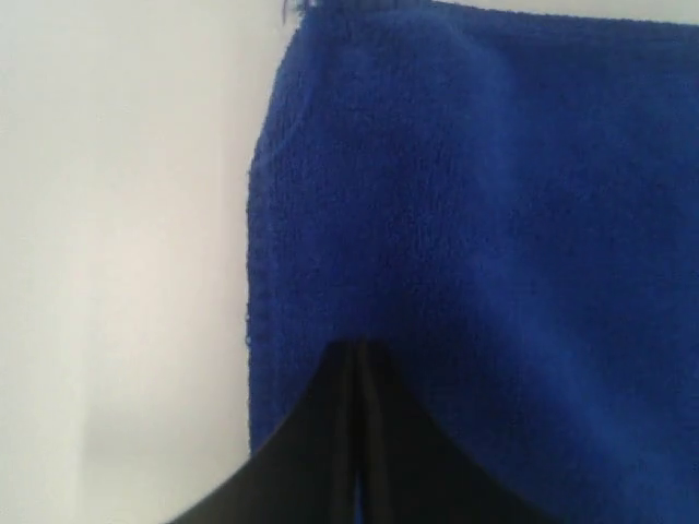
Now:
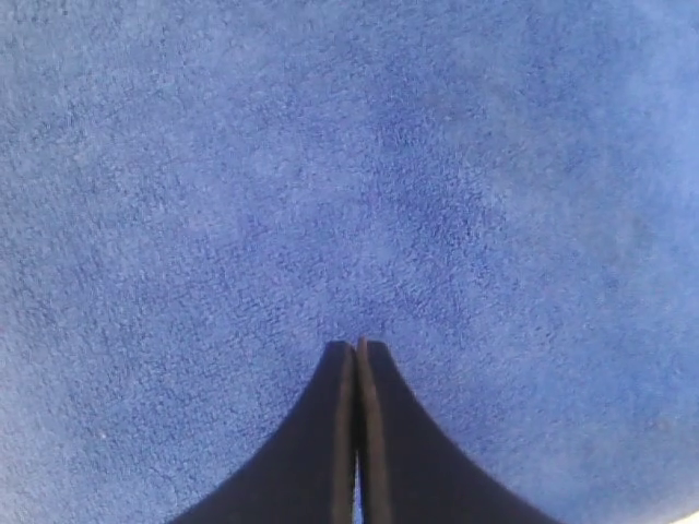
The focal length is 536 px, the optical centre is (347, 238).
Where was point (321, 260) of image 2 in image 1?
out of view
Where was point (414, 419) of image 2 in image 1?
on the gripper
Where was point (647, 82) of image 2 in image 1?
out of view
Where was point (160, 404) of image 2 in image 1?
out of view
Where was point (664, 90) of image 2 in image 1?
out of view
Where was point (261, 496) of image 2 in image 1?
on the gripper
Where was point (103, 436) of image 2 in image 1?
out of view
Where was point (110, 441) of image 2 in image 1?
out of view
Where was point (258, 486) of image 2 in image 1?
on the gripper
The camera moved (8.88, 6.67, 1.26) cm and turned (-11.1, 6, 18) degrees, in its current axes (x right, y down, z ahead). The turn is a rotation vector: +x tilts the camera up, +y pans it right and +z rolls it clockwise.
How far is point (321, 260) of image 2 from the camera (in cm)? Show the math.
Same point in image 1: out of view, so can't triangulate
Depth by eye ≈ 13.2 cm
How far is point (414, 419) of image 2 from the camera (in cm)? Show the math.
Same point in image 1: it moves with the camera, so can't triangulate
Depth by eye ≈ 8.3 cm
